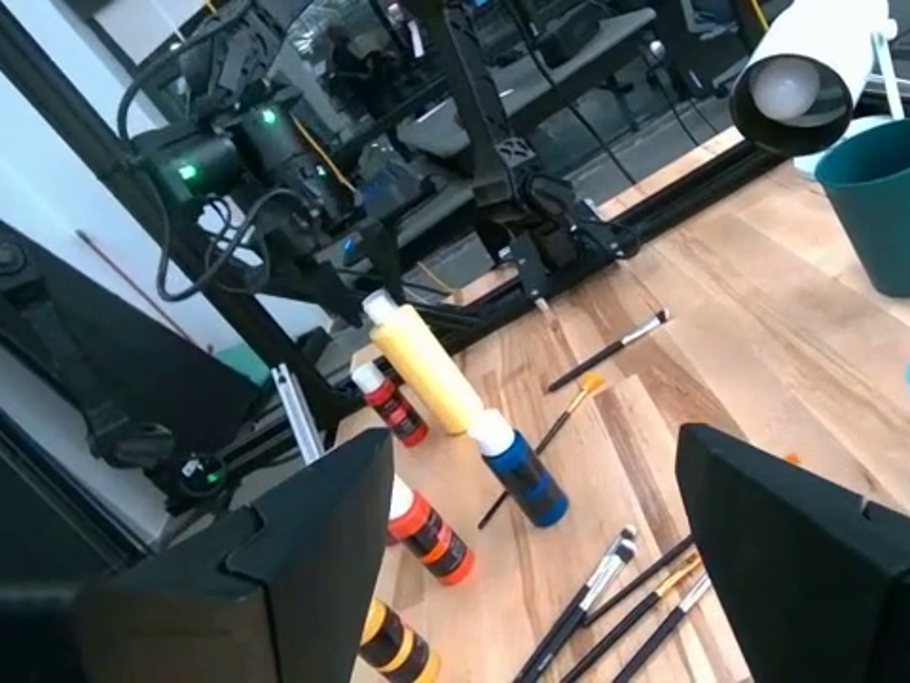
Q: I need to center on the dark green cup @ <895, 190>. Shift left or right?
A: Right, as far as I can tell.
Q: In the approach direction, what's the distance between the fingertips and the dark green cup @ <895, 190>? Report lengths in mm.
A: Approx. 303 millimetres.
